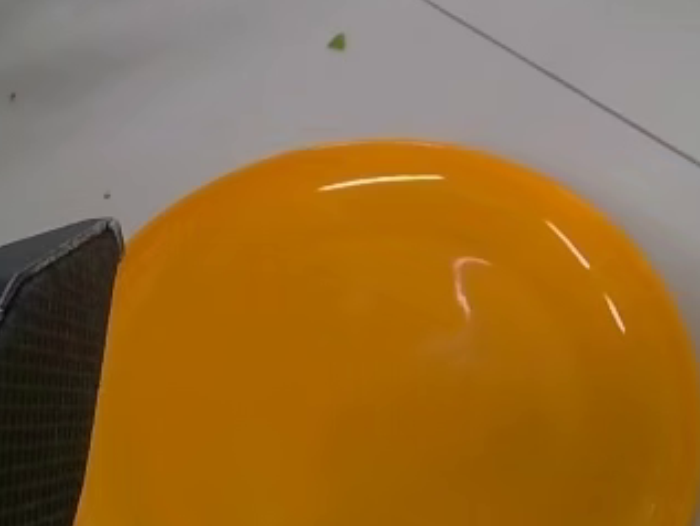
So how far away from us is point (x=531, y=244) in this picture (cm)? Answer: Roughly 30.3 cm.
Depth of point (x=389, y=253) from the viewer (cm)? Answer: Roughly 31.3 cm.
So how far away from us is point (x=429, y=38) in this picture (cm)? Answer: Roughly 39.8 cm.
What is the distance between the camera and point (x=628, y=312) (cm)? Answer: Roughly 27.8 cm.
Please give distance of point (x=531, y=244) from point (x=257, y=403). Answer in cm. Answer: Roughly 10.7 cm.
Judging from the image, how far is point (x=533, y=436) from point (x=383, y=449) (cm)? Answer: Roughly 4.4 cm.
